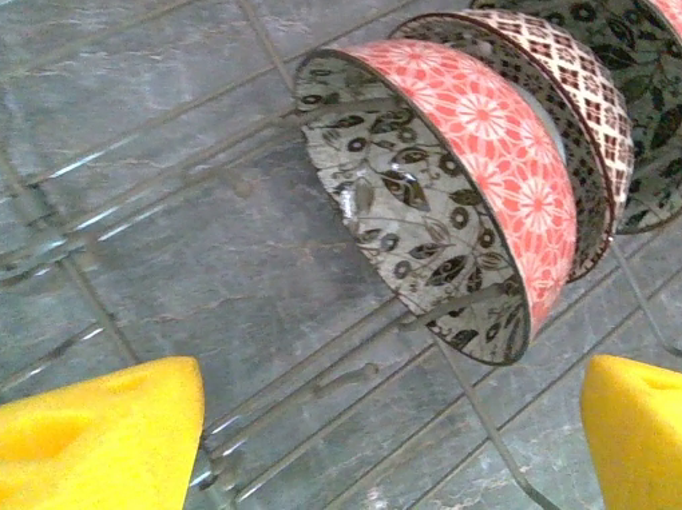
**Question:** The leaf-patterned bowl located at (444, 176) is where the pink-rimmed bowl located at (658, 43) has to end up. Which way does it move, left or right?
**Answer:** left

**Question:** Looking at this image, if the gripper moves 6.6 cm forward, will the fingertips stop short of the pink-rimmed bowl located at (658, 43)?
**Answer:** Yes

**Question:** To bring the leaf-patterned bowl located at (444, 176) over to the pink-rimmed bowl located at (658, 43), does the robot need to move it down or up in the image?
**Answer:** up

